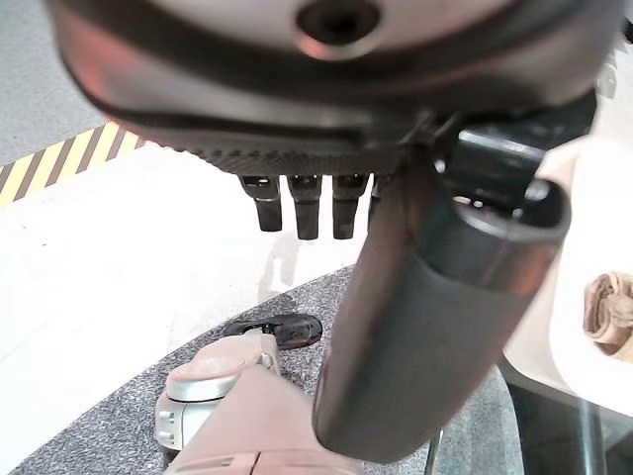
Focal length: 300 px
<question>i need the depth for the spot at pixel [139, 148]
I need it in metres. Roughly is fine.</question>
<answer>~0.65 m</answer>
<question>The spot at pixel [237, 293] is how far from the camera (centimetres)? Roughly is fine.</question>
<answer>~63 cm</answer>
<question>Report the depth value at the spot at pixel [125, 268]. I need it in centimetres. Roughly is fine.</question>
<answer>~60 cm</answer>
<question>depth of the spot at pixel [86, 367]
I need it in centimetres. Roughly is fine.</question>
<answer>~55 cm</answer>
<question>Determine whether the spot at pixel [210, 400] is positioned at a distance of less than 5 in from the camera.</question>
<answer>nope</answer>
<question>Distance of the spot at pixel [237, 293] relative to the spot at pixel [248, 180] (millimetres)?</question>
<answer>~551 mm</answer>
